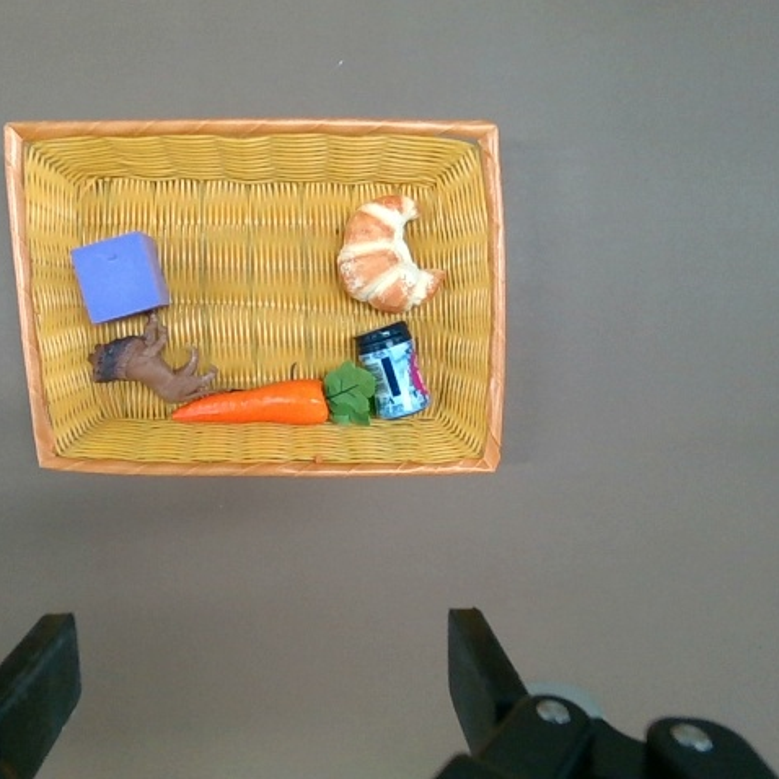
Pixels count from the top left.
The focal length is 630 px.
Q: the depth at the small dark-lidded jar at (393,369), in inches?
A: 21.1 inches
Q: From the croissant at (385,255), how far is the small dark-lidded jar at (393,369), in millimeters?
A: 95 millimeters
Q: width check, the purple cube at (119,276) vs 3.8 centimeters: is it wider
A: yes
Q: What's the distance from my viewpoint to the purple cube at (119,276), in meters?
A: 0.503 meters
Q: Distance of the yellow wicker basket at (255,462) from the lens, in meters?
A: 0.532 meters
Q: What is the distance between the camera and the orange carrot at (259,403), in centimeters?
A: 55.4 centimeters
